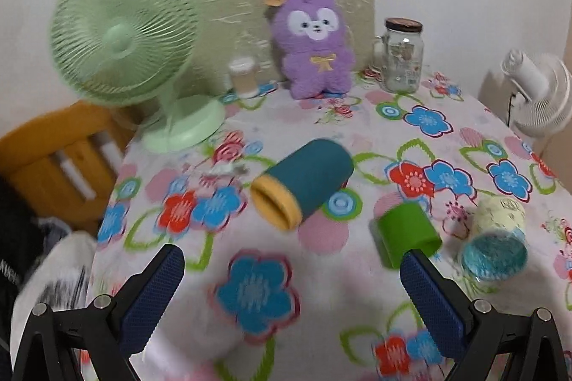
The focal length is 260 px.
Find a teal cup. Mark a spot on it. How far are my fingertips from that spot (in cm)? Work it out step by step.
Where the fingertips would meet: at (290, 239), depth ~ 13.1 cm
Teal cup: at (309, 183), depth ~ 25.7 cm
Ahead = object depth - fingertip depth = 25.7 - 13.1 = 12.6 cm
Right of the fingertips ~ 1.9 cm
Down from the fingertips ~ -2.4 cm
Distance = sqrt(ahead**2 + right**2 + down**2) = sqrt(12.6**2 + 1.9**2 + (-2.4)**2) = 13.0 cm
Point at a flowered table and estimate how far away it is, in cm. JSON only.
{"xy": [330, 300], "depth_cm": 21.4}
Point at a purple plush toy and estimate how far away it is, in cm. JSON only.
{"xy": [315, 42], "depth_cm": 41.2}
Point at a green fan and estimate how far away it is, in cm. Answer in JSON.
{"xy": [127, 46], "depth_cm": 23.9}
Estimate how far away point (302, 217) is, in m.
0.254
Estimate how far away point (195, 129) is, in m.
0.414
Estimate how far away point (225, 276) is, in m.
0.242
